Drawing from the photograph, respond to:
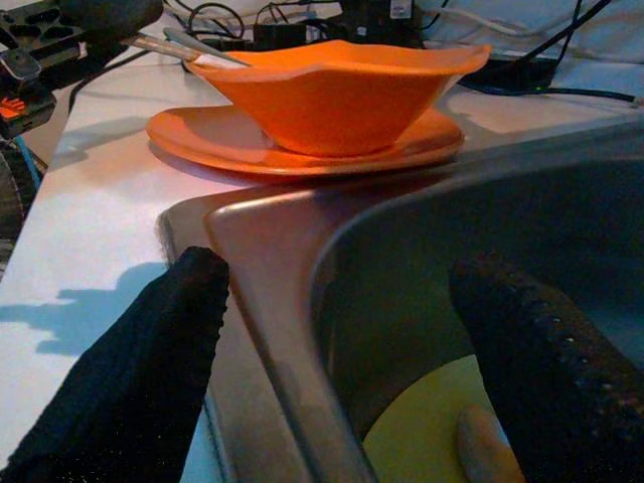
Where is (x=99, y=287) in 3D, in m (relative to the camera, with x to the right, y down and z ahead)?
(-0.091, 0.022, 0.166)

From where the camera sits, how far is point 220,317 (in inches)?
3.70

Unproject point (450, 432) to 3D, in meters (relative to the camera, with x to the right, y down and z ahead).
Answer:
(0.090, 0.136, 0.275)

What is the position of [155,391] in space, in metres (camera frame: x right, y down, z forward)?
(-0.026, 0.025, 0.064)

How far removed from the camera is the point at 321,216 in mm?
217

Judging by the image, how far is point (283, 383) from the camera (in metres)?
0.124

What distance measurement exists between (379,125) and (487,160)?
0.322 feet

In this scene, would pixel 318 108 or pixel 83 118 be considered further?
pixel 83 118

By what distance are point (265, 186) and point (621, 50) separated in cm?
42.8

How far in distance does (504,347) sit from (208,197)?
184 millimetres

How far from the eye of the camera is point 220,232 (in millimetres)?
199

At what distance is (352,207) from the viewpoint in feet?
0.744

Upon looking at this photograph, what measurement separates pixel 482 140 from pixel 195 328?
0.310 m

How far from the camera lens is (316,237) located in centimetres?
20.2

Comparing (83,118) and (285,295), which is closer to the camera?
(285,295)

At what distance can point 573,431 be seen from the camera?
0.200 ft

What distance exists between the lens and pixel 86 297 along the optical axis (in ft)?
0.527

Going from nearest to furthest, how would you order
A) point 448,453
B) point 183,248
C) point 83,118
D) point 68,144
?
point 183,248 < point 448,453 < point 68,144 < point 83,118

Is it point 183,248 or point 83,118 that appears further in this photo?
point 83,118

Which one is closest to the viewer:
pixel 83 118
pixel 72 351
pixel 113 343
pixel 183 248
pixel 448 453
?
pixel 113 343

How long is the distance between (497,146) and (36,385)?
0.310 m

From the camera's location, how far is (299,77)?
0.192 metres

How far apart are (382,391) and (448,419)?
0.049 metres
